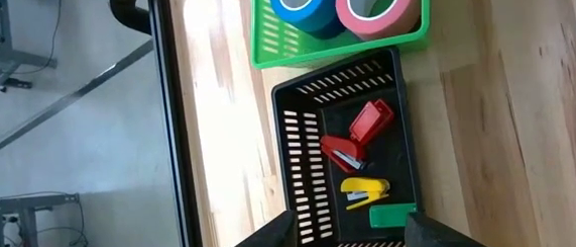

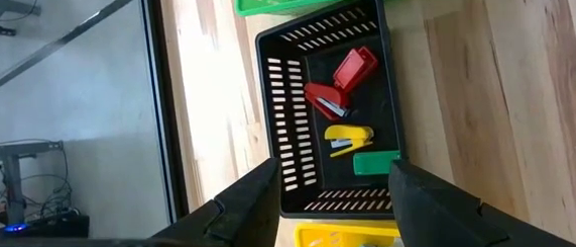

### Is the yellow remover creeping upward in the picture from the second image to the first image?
no

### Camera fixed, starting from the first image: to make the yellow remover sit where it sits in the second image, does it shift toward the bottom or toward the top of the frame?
toward the top

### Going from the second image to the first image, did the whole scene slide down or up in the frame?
down

